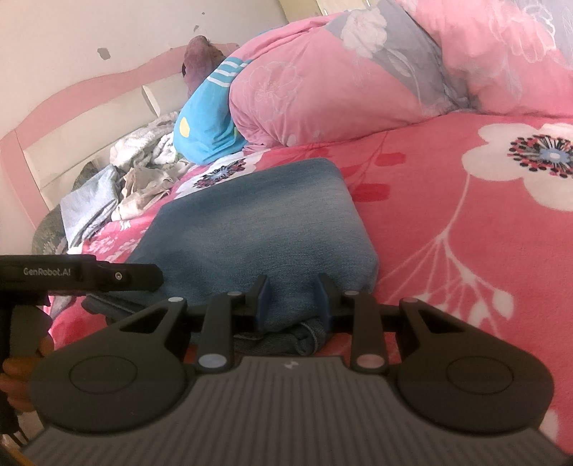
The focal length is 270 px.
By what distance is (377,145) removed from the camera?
0.389m

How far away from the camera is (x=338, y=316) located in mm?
86

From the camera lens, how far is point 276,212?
204 millimetres

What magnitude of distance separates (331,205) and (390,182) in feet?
0.377

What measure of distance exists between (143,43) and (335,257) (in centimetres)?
151.8

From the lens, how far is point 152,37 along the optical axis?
3.447ft

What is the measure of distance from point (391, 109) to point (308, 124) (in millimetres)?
149

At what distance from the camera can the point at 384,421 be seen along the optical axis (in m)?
0.038

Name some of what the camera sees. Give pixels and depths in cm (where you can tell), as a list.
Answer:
- pink headboard (72,108)
- denim (251,229): 19.4 cm

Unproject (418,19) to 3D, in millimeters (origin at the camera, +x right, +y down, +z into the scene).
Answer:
(203, -322, 299)

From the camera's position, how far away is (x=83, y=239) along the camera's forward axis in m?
0.550

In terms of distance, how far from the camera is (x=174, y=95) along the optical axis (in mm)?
1129

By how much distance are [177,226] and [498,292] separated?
27.4 centimetres

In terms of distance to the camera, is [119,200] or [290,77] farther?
[119,200]

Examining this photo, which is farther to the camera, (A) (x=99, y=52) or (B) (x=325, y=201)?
(A) (x=99, y=52)

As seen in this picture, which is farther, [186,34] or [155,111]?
[186,34]

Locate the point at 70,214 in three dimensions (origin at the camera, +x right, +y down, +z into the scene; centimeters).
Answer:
(-66.5, -1.9, 60.2)

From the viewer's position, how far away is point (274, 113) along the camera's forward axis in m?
0.474
